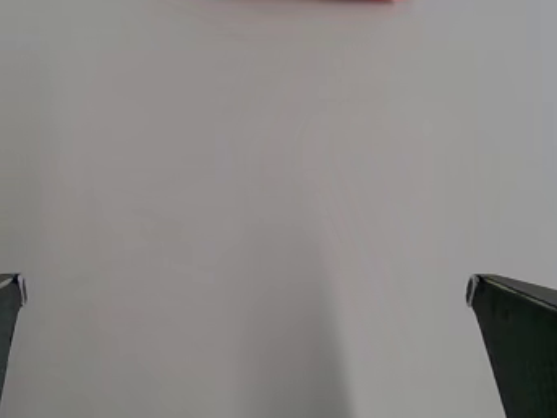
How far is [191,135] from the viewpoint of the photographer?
14.7 cm

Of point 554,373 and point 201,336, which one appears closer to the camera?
point 554,373

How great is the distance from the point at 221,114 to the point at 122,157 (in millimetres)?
28

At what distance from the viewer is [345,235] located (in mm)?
143

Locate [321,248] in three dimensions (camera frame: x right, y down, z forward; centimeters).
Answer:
(0.9, 0.9, 14.0)

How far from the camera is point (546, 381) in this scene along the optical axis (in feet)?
0.269

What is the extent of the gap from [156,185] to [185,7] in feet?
0.189

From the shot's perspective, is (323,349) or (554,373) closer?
(554,373)

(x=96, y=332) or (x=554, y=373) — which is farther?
(x=96, y=332)

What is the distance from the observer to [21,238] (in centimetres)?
12.0

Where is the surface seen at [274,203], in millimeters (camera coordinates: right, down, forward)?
(-1, -1, 143)

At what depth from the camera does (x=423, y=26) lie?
188 millimetres

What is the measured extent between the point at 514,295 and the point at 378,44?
105 mm

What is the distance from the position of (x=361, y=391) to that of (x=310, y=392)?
0.035ft

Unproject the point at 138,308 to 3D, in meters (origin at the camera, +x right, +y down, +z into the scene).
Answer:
(-0.027, 0.019, 0.120)

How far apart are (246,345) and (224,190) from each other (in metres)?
0.036

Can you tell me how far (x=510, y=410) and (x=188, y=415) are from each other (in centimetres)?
5.4

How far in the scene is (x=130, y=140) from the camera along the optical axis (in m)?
0.141

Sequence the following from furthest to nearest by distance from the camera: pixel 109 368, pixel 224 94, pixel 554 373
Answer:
pixel 224 94 > pixel 109 368 > pixel 554 373

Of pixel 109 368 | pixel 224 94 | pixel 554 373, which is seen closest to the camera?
pixel 554 373

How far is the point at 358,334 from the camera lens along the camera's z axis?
0.131m

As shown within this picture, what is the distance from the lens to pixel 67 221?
0.126m

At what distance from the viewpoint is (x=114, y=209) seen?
5.14 inches
